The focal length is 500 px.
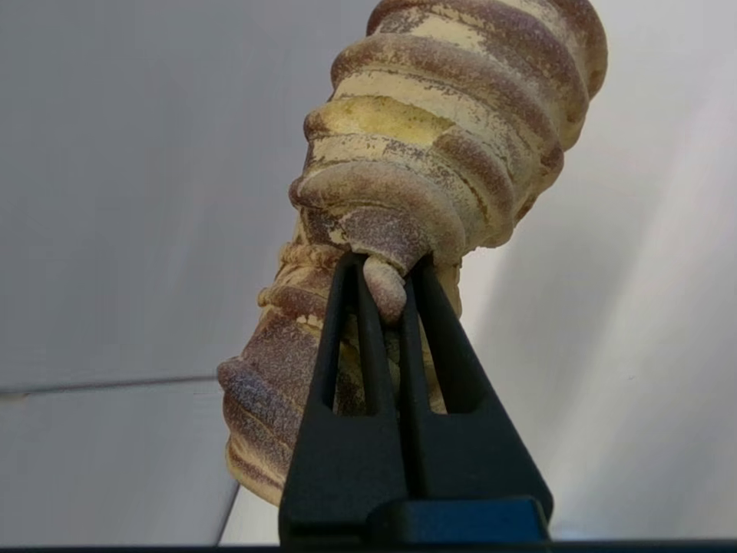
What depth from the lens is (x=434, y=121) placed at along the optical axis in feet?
0.352

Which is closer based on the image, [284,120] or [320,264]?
[320,264]

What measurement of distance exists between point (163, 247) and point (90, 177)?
5.3cm

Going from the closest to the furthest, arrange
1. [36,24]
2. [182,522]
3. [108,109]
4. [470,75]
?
[470,75] → [36,24] → [108,109] → [182,522]

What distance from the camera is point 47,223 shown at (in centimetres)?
20.0

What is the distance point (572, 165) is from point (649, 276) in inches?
3.04

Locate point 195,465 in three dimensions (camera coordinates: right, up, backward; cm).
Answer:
(-12.0, -13.0, -33.4)

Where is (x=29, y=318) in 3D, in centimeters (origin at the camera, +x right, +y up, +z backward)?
(-14.6, -1.8, -20.6)

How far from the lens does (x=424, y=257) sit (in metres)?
0.108

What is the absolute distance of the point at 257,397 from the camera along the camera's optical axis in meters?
0.102

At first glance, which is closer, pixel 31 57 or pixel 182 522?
pixel 31 57

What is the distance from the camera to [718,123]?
0.872ft

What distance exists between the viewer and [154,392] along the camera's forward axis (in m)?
0.279

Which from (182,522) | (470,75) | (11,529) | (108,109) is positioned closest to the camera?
(470,75)

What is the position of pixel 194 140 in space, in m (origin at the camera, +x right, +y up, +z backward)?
(-0.088, 0.069, -0.247)

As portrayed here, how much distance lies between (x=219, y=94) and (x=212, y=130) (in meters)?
0.019

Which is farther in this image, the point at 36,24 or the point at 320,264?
the point at 36,24

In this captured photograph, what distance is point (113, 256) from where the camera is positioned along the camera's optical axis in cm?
23.0

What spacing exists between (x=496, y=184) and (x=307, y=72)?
223 millimetres

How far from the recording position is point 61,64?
7.32 inches

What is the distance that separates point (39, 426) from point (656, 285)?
32.0cm

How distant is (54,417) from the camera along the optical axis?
231 millimetres

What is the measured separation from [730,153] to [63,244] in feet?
1.072
